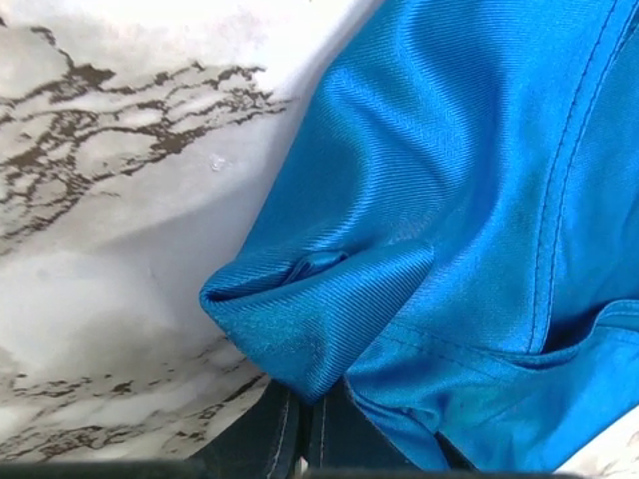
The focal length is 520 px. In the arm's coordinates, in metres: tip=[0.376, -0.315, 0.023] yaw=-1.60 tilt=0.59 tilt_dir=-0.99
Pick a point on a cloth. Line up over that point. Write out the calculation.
Cloth: at (502, 238)
Going straight down, the gripper lands at: (308, 363)
Offset right in the image ≈ 0.064 m
Offset up in the image ≈ 0.028 m
Image right, in the arm's axes = (cos(yaw), sin(yaw)) = (cos(-1.60), sin(-1.60)) = (-0.029, -1.000)
Image up, in the arm's axes = (-sin(yaw), cos(yaw)) = (1.000, -0.029)
Move = offset right × image right + offset up × image up = 0.064 × (-0.029, -1.000) + 0.028 × (1.000, -0.029) = (0.026, -0.065) m
New position = tip + move = (0.376, -0.315) + (0.026, -0.065) = (0.402, -0.380) m
Length of the move = √(0.026² + (-0.065)²) = 0.070 m
Lined up before moving (within 0.02 m)? 0.070 ≥ 0.02, so no
